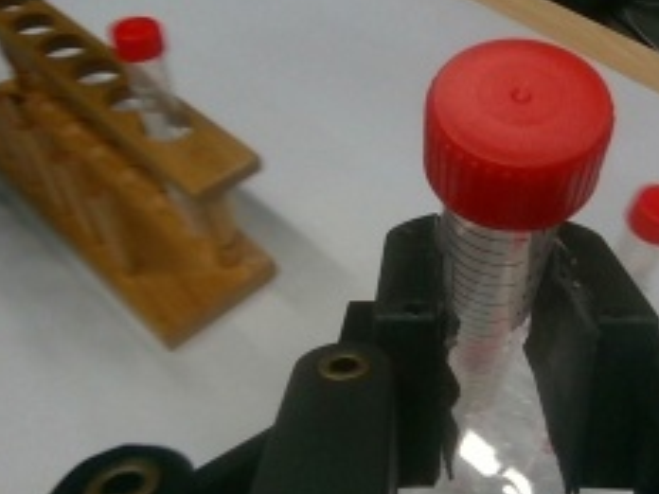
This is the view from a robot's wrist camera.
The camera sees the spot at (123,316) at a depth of 13.0 inches.
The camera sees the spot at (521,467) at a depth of 7.9 inches.
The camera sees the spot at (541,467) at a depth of 7.9 inches.
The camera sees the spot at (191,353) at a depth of 12.4 inches.
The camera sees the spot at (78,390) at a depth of 12.0 inches.
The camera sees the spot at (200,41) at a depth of 19.8 inches.
